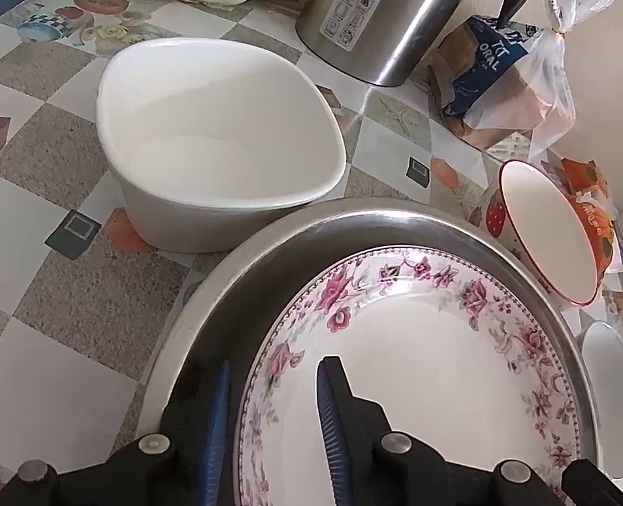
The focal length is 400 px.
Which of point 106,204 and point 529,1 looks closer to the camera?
point 106,204

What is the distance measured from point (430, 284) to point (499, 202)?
0.287ft

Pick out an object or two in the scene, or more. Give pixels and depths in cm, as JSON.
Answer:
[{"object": "steel basin", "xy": [219, 314], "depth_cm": 12.2}, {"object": "strawberry-print bowl", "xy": [546, 236], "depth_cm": 28.6}, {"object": "bread bag", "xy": [514, 79], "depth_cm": 29.2}, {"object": "floral-rimmed plate", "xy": [429, 405], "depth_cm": 17.2}, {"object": "white bowl", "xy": [219, 144], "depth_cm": 23.1}]

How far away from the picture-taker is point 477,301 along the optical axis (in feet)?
0.631

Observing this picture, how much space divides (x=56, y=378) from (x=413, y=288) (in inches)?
6.49

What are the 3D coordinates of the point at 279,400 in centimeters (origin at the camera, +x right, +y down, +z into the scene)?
(-1.1, 5.2, 13.6)

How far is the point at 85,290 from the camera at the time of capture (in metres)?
0.161

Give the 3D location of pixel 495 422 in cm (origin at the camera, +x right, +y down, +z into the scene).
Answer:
(9.7, 8.5, 17.8)

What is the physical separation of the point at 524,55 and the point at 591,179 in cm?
23.0

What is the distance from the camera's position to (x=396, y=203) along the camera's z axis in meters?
0.180

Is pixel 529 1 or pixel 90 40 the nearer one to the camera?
pixel 90 40

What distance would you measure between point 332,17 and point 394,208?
0.230 m

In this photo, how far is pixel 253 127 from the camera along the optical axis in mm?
223

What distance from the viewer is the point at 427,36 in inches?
12.65

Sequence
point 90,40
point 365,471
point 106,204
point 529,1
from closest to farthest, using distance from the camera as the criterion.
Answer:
point 365,471, point 106,204, point 90,40, point 529,1

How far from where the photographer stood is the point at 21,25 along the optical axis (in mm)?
217

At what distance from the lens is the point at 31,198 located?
0.168 meters

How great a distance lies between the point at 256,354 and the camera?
0.122m
